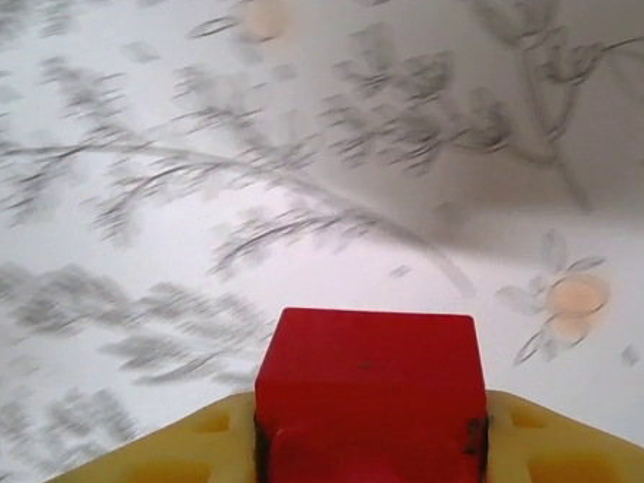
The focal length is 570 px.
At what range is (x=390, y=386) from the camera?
0.250ft

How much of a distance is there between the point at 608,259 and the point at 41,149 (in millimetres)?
136

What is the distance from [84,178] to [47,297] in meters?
0.042

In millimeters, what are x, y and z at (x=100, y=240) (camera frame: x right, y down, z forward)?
(-57, 0, 150)

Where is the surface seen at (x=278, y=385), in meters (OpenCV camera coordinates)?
(-0.006, 0.019, 0.079)

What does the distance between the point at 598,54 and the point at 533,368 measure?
0.254 feet

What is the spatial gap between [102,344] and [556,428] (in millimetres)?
131

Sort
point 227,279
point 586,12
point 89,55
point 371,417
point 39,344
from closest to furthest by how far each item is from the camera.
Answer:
point 371,417 < point 586,12 < point 89,55 < point 227,279 < point 39,344

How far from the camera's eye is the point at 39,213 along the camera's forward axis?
15.0 centimetres

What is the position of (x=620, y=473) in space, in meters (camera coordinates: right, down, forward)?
(0.035, 0.027, 0.065)

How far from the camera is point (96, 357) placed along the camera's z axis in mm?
170

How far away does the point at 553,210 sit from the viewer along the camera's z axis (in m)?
0.120

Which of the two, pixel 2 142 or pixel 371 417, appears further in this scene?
pixel 2 142

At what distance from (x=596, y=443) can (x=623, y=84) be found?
0.070 meters

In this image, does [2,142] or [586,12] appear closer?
[586,12]

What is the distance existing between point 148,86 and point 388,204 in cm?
6.0

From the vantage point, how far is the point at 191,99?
0.126 meters

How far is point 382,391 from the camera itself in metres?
0.076

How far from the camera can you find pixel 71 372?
0.175 meters

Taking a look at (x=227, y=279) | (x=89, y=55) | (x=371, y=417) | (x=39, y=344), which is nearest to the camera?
(x=371, y=417)

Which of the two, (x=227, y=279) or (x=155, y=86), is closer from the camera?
(x=155, y=86)

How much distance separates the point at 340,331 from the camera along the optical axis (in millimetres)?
89

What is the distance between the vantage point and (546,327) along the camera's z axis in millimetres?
134
